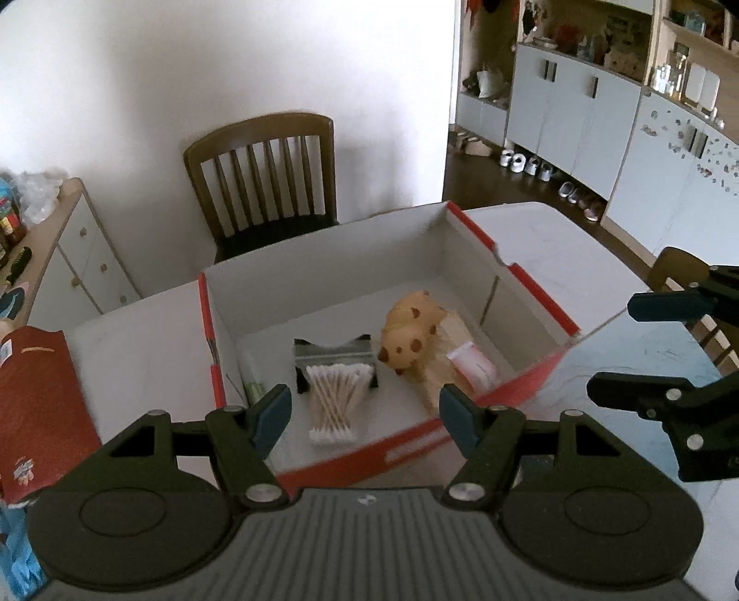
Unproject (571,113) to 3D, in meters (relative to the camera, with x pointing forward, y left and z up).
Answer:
(1.632, -1.301, 1.219)

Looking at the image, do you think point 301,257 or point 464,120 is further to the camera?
point 464,120

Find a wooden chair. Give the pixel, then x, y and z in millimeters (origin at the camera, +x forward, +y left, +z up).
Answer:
[263, 171], at (1007, 319, 428)

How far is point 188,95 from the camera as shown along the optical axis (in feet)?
2.441

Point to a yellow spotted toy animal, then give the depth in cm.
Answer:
(409, 335), 29.8 cm

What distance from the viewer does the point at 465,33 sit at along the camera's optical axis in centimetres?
206.9

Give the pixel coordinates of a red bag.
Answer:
(37, 398)

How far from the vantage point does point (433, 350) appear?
311 mm

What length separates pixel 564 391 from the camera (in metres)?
0.322

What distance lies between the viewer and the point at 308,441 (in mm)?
296

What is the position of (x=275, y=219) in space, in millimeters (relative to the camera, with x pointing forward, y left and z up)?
(1117, 301, 294)

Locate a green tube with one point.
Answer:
[254, 391]

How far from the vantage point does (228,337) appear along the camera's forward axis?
345 mm

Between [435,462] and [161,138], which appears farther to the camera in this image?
[161,138]

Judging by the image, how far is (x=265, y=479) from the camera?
0.211 ft

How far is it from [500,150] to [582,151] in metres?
0.757

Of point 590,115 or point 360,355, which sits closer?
point 360,355

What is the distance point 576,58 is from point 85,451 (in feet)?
8.483

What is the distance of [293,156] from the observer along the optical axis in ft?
3.261

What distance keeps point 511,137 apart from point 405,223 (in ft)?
8.047

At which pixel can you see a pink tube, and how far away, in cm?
[471,363], 28.5 cm

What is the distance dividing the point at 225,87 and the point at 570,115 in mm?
1997
